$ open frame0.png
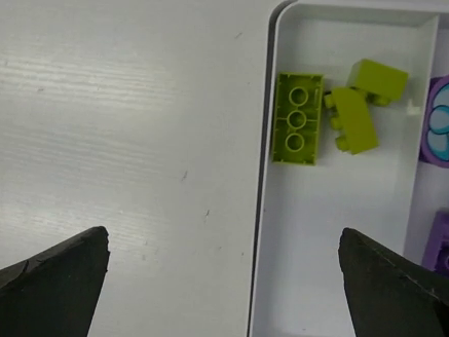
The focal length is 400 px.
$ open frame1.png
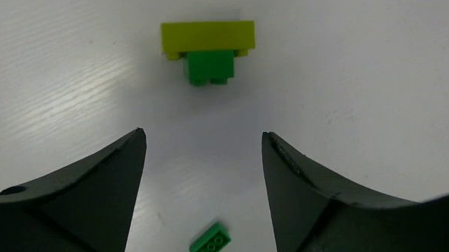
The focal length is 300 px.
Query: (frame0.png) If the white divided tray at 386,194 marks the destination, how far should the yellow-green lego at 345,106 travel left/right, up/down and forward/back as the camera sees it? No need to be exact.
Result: Right: 42 millimeters, down: 60 millimeters, forward: 40 millimeters.
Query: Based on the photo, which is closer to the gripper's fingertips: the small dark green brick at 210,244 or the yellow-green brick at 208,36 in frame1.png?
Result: The yellow-green brick.
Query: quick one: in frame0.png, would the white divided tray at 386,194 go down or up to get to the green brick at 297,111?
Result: Up.
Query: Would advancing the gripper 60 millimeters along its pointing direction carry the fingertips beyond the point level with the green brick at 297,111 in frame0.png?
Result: No.
